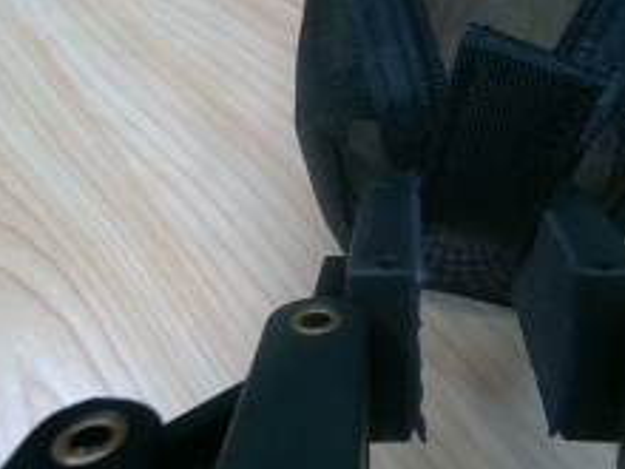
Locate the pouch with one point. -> (362,115)
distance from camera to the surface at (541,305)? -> 8.2 cm
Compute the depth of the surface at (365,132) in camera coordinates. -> 9.2 cm
